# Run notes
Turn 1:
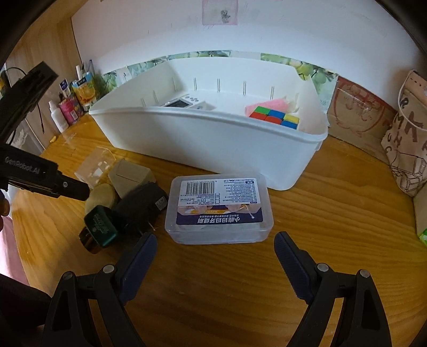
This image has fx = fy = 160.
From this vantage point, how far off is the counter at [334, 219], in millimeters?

146

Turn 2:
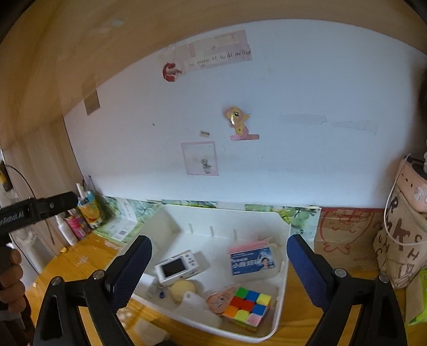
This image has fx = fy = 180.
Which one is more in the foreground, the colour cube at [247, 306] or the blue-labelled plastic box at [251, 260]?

colour cube

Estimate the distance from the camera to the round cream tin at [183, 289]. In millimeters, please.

267

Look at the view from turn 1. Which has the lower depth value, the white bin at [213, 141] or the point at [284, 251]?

point at [284, 251]

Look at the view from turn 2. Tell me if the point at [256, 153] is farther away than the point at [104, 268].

No

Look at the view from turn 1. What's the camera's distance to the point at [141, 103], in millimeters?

271

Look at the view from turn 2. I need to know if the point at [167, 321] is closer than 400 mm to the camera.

Yes

